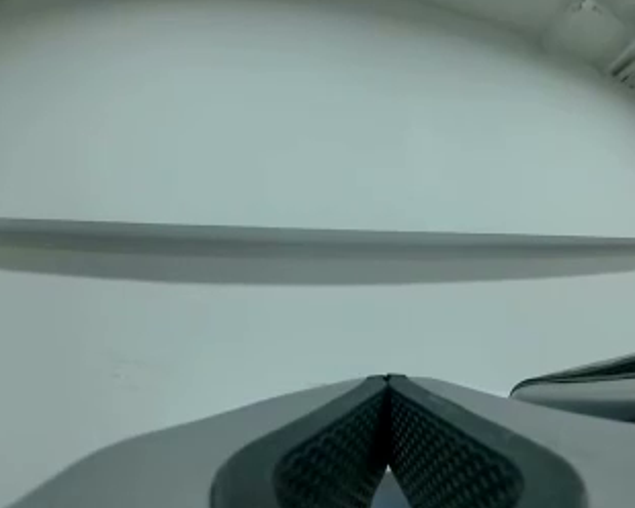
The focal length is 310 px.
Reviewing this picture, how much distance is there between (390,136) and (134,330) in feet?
3.812

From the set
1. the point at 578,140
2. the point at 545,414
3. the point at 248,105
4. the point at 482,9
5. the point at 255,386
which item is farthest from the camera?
the point at 482,9

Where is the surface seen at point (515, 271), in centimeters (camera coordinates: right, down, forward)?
(84.0, 8.7, 115.4)

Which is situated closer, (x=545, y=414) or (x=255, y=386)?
(x=545, y=414)

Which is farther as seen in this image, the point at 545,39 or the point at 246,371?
the point at 545,39

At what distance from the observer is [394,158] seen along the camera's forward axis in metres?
1.104

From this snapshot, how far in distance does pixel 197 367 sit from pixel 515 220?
129.1 centimetres

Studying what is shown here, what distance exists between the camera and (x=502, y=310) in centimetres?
109.9

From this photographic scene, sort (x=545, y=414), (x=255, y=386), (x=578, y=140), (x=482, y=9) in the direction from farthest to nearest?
(x=482, y=9) > (x=578, y=140) > (x=255, y=386) > (x=545, y=414)

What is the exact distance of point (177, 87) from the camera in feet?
3.684

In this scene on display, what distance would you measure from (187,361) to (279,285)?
39.3 centimetres

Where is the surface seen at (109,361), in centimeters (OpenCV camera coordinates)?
(-70.4, 36.2, 95.9)

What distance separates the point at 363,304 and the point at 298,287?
23.6cm

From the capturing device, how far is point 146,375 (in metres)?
0.959

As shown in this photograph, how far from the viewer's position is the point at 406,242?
1108 millimetres

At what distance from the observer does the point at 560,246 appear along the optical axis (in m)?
1.185

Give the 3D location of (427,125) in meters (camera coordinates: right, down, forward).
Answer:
(0.448, -0.540, 1.169)

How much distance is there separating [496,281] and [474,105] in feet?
2.771

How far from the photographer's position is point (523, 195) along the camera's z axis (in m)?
1.121

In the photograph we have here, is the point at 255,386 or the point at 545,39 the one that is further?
the point at 545,39

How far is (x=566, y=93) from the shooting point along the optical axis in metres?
1.413

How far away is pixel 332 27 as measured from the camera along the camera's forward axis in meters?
1.306

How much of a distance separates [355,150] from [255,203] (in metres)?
0.416
